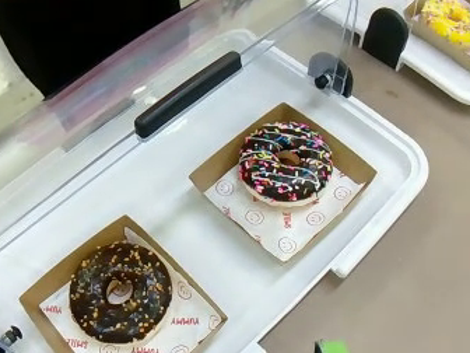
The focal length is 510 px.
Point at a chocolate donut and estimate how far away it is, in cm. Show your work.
Position in the image: (127, 321)
Endpoints: (83, 330), (156, 256)
Span in the image = √((156 − 83)² + (330 − 256)²) = 104 px
Actual span ≈ 9.1 cm
Depth = focal length × actual span ÷ span in the image = 510 × 9.1 ÷ 104 = 44.6 cm
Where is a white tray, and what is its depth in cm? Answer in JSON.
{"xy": [137, 180], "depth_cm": 52.8}
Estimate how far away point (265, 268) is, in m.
0.464
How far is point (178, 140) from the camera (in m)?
0.549
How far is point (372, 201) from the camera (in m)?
0.479
